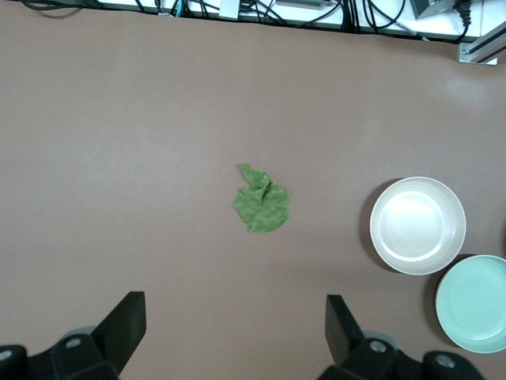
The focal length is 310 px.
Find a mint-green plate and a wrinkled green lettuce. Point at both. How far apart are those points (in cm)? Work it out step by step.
Mint-green plate: pixel (471, 290), depth ≈ 63.4 cm
Wrinkled green lettuce: pixel (262, 203), depth ≈ 62.1 cm
Difference in the image plane ≈ 47.3 cm
Depth difference = 63.4 - 62.1 = 1.3 cm
Distance = √(difference in the image plane² + depth difference²) = √(47.3² + 1.3²) = 47.3 cm
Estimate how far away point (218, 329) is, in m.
0.621
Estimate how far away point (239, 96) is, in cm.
62.9
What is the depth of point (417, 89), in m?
0.643
